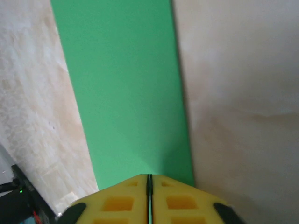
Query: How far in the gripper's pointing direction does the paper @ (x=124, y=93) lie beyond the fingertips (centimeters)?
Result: 2.9 centimeters
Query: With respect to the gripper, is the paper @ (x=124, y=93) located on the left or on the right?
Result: left
